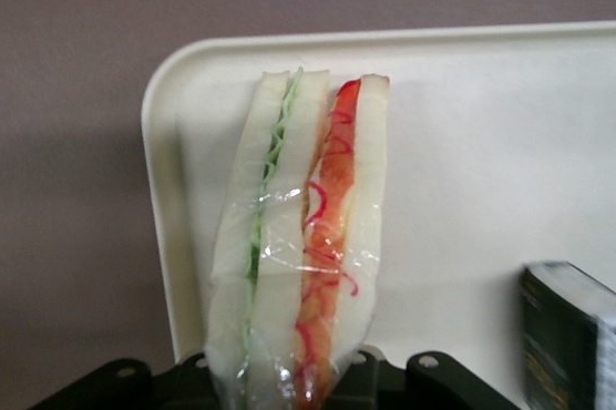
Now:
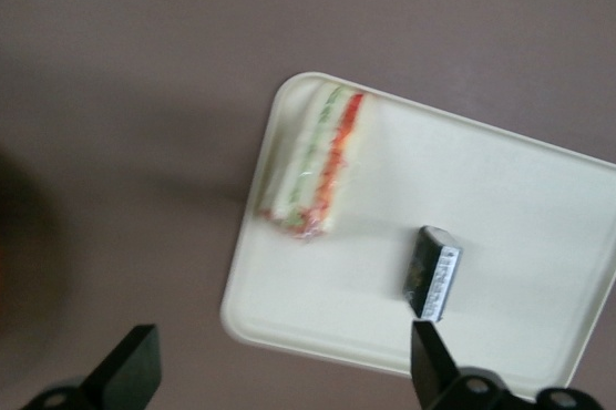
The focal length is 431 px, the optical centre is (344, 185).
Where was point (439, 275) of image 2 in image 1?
[607, 382]
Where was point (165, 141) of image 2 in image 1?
out of view
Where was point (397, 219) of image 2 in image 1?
[467, 268]
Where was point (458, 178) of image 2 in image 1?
[563, 152]
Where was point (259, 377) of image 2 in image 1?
out of view
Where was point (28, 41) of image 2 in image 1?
out of view
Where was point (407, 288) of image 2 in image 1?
[533, 397]
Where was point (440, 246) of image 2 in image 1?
[590, 321]
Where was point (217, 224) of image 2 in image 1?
hidden
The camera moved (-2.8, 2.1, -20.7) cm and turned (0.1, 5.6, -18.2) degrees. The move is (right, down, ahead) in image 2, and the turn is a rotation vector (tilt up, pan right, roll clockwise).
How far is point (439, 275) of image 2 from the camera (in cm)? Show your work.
Match in image 1: (607, 382)
Lens distortion: small
Corrected for the turn = (607, 382) rotated by (-0.1, -5.6, 18.2) degrees = (483, 437)
Shift in y = 437 - 275 = 162 px
Pixels from centre = 437 - 185 = 252 px
Depth = (focal length × move down - pixels from centre × move ahead) / shift = (431 × 2.1 - 252 × (-20.7)) / 162 = (905.1 - (-5216.4)) / 162 = 6121.5 / 162 = 37.8 cm
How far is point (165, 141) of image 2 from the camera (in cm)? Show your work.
Match in image 1: out of view, so can't triangulate
Depth by eye ≈ 39.1 cm
